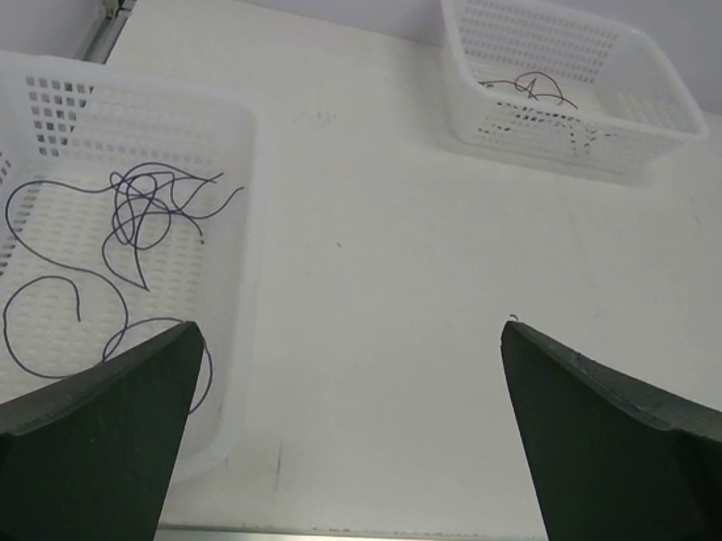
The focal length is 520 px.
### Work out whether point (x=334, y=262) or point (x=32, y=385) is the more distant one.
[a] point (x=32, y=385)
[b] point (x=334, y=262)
[b]

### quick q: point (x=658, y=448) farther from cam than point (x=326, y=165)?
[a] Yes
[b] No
[b]

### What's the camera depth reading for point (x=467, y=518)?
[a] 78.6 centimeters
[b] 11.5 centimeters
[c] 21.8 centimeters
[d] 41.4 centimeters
[d]

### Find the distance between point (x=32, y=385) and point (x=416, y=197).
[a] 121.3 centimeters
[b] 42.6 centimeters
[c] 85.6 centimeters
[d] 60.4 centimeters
[b]

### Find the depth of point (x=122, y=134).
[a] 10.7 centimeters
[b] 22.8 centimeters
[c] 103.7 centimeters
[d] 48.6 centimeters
[d]

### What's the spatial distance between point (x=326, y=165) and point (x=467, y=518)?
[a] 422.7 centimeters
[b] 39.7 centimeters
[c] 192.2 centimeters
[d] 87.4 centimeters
[b]

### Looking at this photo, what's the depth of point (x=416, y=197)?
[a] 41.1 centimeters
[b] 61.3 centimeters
[b]

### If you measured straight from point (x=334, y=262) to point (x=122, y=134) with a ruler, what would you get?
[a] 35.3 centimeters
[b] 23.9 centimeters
[b]

